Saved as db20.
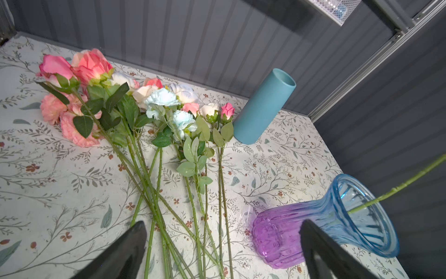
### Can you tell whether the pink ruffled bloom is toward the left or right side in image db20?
Left.

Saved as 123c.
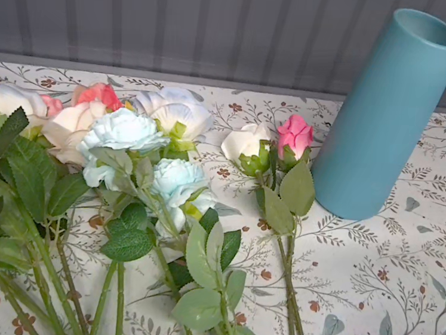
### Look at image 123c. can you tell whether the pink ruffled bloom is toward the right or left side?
Right.

